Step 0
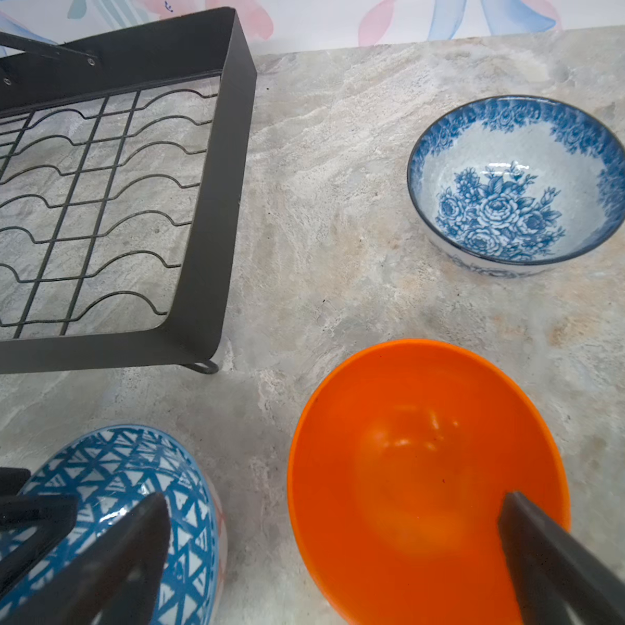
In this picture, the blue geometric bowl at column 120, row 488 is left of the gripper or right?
left
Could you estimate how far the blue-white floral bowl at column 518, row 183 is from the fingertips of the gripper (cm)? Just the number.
24.0
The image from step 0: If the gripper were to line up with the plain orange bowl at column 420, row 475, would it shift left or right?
right
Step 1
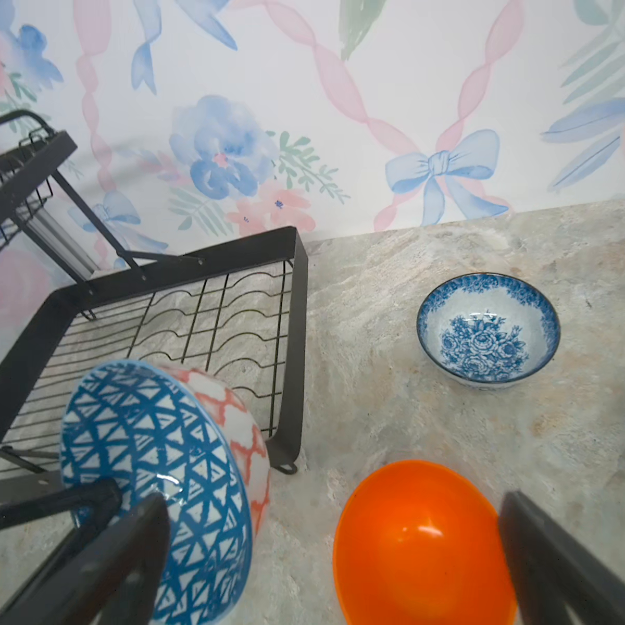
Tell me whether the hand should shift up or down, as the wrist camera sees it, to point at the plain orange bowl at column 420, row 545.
down
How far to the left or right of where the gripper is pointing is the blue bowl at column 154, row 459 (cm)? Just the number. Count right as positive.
-10.0
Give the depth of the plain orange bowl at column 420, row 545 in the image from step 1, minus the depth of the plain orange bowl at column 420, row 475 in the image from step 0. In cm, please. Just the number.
7.6
